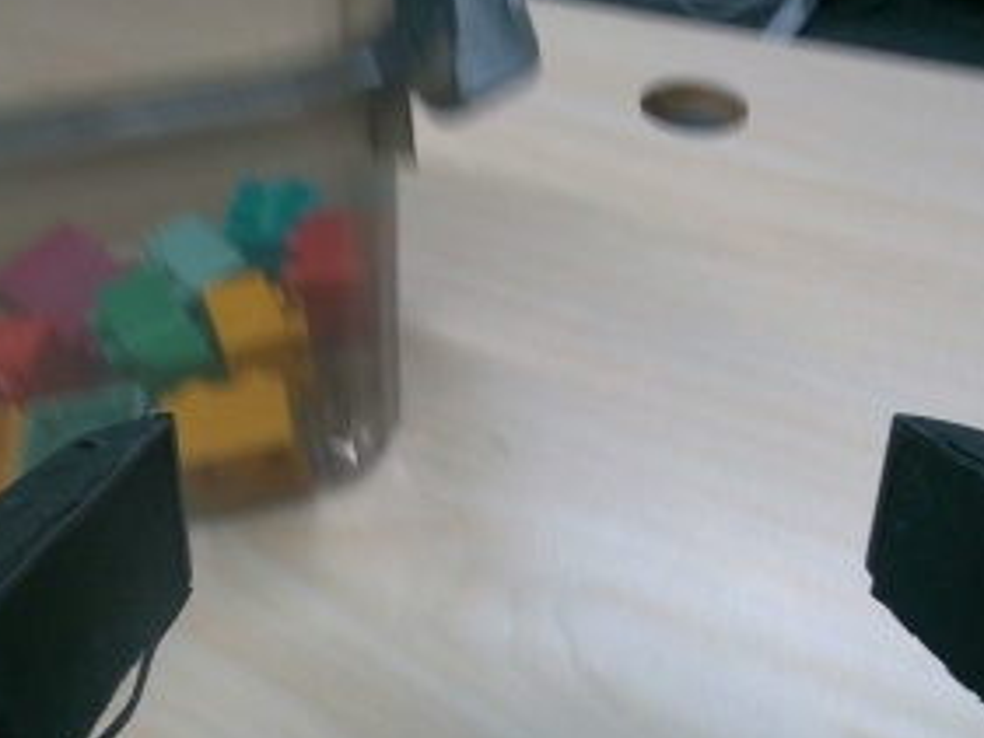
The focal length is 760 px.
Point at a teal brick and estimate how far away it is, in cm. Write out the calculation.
Position in the image: (267, 204)
Edge pixels: (232, 197), (289, 230)
Apparent size = √((289 - 232)² + (230 - 197)²) = 66 px
True size ≈ 1.2 cm
Depth = focal length × true size / apparent size = 760 × 1.2 / 66 = 13.8 cm
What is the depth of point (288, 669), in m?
0.186
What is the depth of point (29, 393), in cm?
15.7
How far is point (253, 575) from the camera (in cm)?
20.3
